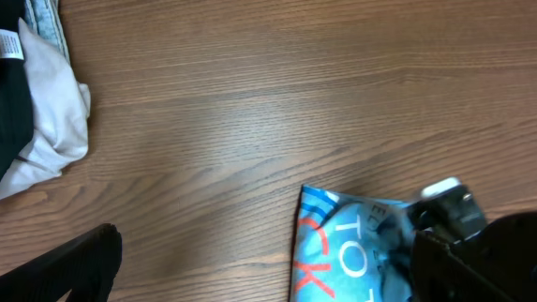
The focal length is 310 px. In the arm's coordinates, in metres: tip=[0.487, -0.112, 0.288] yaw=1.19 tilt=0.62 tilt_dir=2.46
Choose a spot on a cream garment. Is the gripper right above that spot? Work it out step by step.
Cream garment: at (57, 146)
Spot straight below the gripper: (218, 191)
Error right in the image ≈ -0.156 m
Error up in the image ≈ 0.046 m
Image right, in the arm's axes = (cos(yaw), sin(yaw)) = (cos(1.19), sin(1.19)) = (0.372, 0.928)
Image up, in the arm's axes = (-sin(yaw), cos(yaw)) = (-0.928, 0.372)
Move = error right · image right + error up · image up = -0.156 · (0.372, 0.928) + 0.046 · (-0.928, 0.372) = (-0.101, -0.128) m
New position = tip + move = (0.487, -0.112) + (-0.101, -0.128) = (0.386, -0.240) m
Length of the move = √((-0.101)² + (-0.128)²) = 0.163 m
Lined up (within 0.02 m)? 0.163 ≥ 0.02, so no
